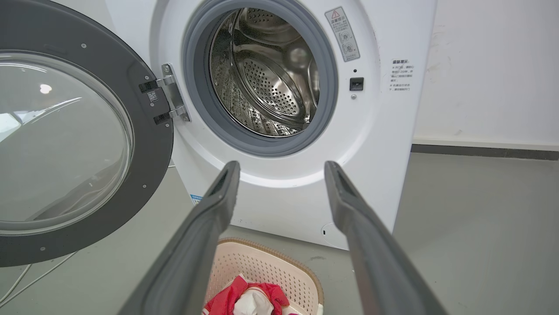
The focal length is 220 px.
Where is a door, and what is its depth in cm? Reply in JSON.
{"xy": [148, 144], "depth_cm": 48.4}
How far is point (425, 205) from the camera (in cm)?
72.9
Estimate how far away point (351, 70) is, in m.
0.368
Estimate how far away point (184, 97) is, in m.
0.525
